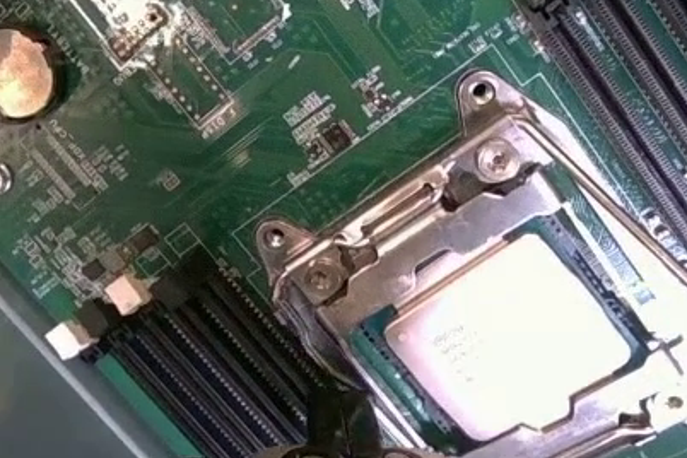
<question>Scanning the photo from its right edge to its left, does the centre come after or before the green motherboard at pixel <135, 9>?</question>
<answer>before</answer>
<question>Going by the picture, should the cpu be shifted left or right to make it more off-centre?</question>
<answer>right</answer>
